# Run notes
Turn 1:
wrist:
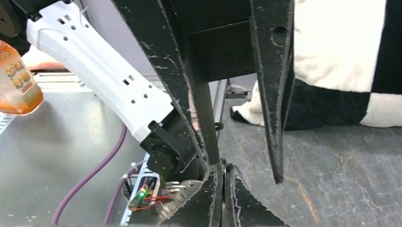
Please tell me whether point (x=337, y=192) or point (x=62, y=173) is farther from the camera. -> point (x=62, y=173)
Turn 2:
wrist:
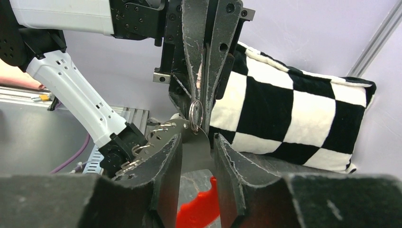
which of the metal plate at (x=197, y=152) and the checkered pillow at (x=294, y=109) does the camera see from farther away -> the checkered pillow
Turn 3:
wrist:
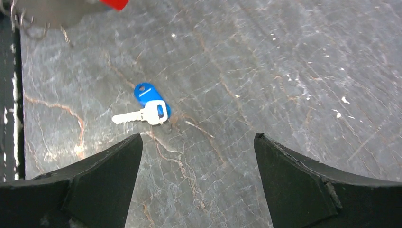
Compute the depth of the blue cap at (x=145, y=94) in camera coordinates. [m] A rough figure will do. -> 0.21 meters
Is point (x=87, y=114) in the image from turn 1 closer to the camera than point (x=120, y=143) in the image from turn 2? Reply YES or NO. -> NO
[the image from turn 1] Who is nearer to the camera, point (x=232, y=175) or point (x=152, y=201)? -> point (x=232, y=175)
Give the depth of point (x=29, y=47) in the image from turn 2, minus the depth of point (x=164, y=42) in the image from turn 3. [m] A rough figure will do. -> 0.10 meters
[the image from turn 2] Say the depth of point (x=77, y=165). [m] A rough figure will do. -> 0.50 meters
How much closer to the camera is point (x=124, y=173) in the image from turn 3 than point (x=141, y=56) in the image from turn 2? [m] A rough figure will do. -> 0.53 meters
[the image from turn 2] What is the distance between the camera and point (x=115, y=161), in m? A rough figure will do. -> 0.40 meters
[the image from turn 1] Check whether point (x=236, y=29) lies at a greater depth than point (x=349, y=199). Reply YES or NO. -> NO
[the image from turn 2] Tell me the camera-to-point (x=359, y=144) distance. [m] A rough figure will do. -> 0.71 meters
